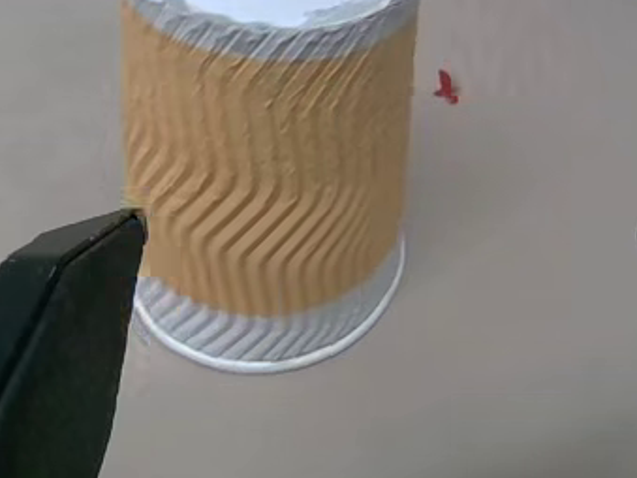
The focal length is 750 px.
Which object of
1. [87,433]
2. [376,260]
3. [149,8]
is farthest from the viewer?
[376,260]

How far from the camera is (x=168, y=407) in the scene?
0.613ft

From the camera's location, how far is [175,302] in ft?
0.597

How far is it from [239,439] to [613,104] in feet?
0.573

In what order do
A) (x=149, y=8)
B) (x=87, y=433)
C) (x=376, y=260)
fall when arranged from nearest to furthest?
(x=87, y=433)
(x=149, y=8)
(x=376, y=260)

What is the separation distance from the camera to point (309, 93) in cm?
14.0

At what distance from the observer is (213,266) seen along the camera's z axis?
0.549 ft

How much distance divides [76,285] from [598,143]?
210mm

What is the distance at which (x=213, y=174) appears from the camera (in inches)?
5.95

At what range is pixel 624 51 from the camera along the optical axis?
0.912 ft

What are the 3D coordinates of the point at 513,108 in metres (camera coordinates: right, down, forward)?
(0.068, -0.046, 0.256)

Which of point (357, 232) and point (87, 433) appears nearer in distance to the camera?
point (87, 433)

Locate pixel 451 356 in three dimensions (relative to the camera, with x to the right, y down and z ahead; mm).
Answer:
(35, 30, 195)

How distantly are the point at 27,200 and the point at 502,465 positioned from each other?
151 millimetres

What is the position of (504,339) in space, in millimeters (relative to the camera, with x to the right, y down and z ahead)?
(49, 26, 198)

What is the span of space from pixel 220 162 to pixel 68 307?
0.078m

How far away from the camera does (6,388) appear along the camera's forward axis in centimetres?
6.3

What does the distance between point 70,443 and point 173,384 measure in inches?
4.60

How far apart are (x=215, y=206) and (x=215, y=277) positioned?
0.83 inches

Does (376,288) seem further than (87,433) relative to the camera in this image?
Yes

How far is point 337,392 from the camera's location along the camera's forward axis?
19.0cm

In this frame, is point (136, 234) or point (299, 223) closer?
point (136, 234)

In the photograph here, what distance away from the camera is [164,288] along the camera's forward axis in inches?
7.13
